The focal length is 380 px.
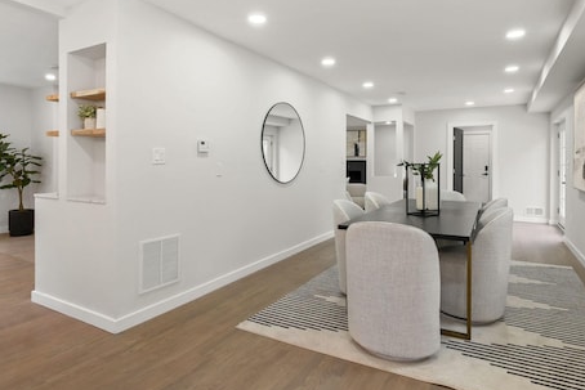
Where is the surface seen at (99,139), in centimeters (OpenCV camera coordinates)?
(-159, -47, 315)

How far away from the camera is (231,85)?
3689 millimetres

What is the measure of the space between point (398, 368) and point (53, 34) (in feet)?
13.8

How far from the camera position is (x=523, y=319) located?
9.46ft

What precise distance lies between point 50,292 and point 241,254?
164 cm

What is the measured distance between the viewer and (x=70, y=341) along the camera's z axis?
8.62 ft

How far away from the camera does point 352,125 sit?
28.5 feet

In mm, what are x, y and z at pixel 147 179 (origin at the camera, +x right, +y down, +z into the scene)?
(-1099, -126, 2903)

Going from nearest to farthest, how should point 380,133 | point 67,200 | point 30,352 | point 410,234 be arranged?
point 410,234, point 30,352, point 67,200, point 380,133

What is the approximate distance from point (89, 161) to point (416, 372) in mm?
2829

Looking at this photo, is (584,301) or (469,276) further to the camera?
(584,301)

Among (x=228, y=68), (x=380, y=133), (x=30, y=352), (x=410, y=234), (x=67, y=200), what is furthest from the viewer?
(x=380, y=133)

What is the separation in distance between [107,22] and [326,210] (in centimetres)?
387

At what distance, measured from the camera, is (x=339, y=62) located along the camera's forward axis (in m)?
4.40

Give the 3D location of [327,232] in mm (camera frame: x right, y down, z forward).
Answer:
(541, 550, 5836)

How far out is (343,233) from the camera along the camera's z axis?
3.08 meters

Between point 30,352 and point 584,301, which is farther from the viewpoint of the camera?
point 584,301

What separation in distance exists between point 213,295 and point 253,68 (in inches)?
91.3

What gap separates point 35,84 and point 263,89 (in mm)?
4368

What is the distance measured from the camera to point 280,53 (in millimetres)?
4039

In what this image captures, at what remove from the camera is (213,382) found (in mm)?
2150

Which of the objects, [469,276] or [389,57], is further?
[389,57]

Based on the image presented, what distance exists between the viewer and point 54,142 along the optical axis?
251 inches
